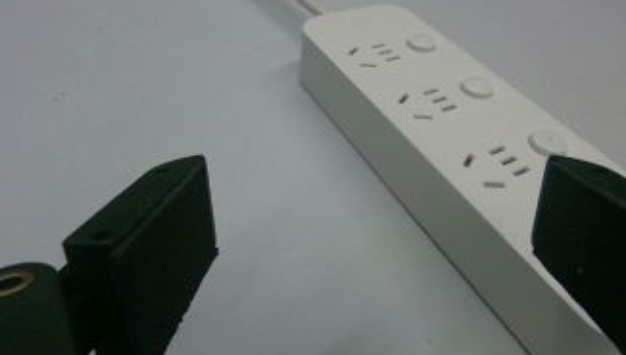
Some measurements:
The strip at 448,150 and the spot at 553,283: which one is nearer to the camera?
The spot at 553,283, I think.

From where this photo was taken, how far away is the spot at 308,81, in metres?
Roughly 0.224 metres from the viewpoint.

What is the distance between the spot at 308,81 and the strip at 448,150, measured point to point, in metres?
Roughly 0.097 metres in a straight line.

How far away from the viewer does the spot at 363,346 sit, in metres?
I'd estimate 0.131 metres.

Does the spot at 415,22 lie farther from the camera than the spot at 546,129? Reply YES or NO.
YES

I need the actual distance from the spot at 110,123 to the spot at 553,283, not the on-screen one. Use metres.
The distance is about 0.198 metres.

